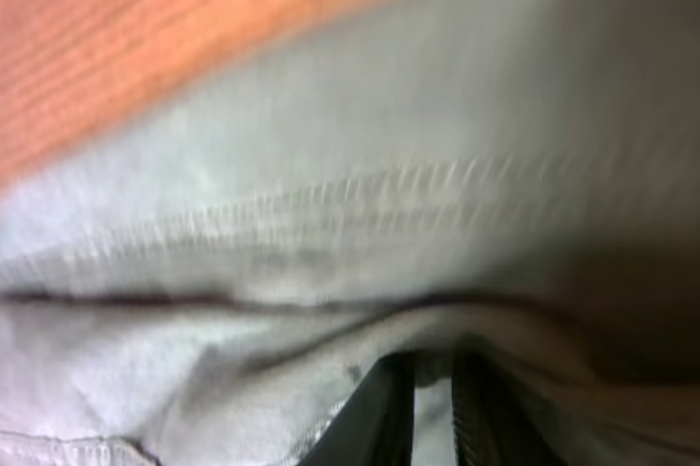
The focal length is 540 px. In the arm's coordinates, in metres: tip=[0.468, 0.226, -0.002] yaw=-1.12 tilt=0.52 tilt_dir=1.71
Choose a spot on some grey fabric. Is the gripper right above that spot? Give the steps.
Grey fabric: pixel (321, 250)
Spot straight below the gripper: (439, 367)
Offset right in the image ≈ -0.030 m
Offset up in the image ≈ 0.016 m
Image right, in the arm's axes = (cos(yaw), sin(yaw)) = (cos(-1.12), sin(-1.12)) = (0.436, -0.900)
Image up, in the arm's axes = (-sin(yaw), cos(yaw)) = (0.900, 0.436)
Move = offset right · image right + offset up · image up = -0.030 · (0.436, -0.900) + 0.016 · (0.900, 0.436) = (0.001, 0.034) m
Target = tip + move = (0.468, 0.226) + (0.001, 0.034) = (0.469, 0.260) m
Distance to move = √(0.001² + 0.034²) = 0.034 m
Lined up (within 0.02 m)? 0.034 ≥ 0.02, so no
